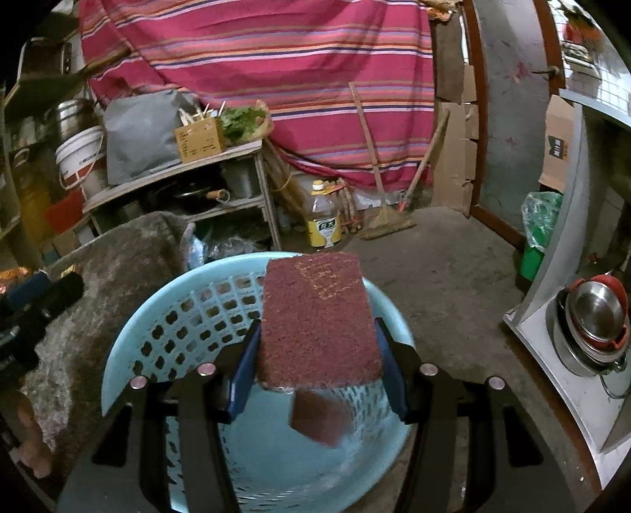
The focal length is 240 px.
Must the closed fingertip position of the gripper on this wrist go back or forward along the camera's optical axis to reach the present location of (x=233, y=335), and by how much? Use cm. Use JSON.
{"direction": "forward", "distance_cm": 15.7}

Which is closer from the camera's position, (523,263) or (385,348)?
(385,348)

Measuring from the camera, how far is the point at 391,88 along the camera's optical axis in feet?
3.333

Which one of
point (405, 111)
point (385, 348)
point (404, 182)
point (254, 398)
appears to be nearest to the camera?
point (385, 348)

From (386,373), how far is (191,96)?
3.726ft

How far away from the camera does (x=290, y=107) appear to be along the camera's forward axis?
1.000 m

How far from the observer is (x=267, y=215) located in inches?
33.11

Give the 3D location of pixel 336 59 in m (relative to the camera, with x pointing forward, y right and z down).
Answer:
(0.885, 0.096, -0.970)

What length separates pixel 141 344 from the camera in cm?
17.9

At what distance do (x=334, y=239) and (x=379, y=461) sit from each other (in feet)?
3.396

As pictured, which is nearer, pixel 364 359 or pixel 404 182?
pixel 364 359

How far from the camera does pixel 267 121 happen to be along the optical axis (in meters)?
0.876

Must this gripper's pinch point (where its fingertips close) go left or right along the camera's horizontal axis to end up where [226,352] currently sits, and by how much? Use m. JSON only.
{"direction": "left", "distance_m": 0.038}

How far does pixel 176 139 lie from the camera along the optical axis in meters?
0.677

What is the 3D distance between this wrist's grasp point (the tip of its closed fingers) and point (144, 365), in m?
0.186

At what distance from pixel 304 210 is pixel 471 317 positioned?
839 mm

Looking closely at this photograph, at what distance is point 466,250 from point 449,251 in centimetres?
10.1

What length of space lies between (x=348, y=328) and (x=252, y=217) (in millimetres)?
998

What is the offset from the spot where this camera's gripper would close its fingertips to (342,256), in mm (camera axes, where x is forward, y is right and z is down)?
(21, 15, -38)

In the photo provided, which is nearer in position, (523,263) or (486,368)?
(486,368)

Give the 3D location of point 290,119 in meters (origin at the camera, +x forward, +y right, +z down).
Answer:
(1.033, -0.126, -0.676)

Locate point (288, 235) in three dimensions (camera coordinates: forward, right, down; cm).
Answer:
(122.1, -14.2, -11.8)

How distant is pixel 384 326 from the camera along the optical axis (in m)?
0.108

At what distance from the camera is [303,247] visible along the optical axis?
114.8cm

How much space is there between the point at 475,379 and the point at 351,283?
2.343 feet

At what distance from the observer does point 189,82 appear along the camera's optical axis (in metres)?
0.781

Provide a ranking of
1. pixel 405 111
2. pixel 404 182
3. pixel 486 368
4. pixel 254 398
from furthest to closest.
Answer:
pixel 404 182
pixel 405 111
pixel 486 368
pixel 254 398
